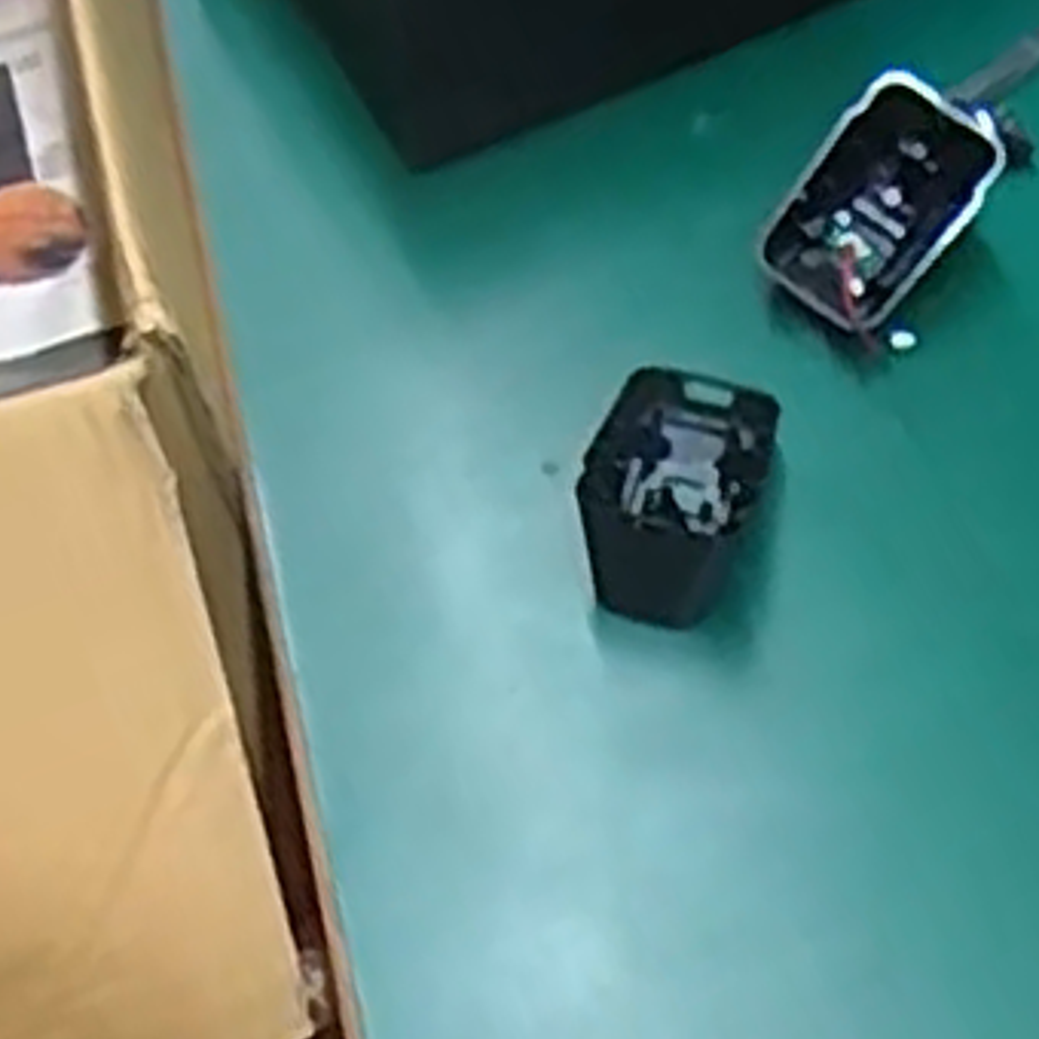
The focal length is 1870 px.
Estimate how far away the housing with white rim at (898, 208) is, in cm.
54.8
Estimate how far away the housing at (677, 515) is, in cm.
50.1
